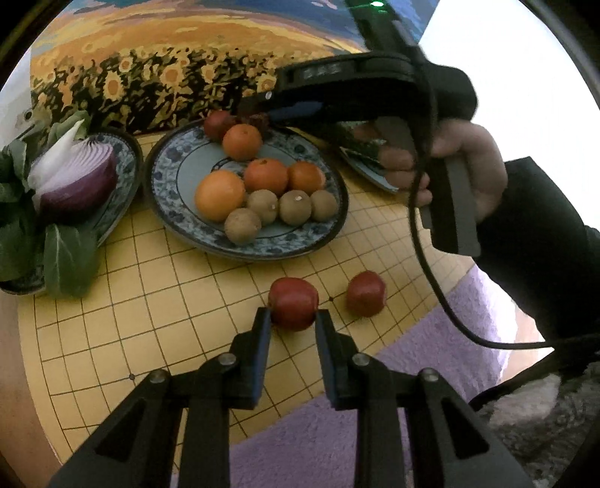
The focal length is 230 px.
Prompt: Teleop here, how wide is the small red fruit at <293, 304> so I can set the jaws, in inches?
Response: 1.1 in.

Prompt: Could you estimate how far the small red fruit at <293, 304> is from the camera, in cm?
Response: 12.4 cm.

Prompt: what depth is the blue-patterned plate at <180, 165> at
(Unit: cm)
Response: 16.9 cm.

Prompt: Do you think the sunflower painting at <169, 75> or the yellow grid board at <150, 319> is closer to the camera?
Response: The yellow grid board.

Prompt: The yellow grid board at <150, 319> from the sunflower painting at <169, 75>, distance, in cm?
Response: 22.3 cm.

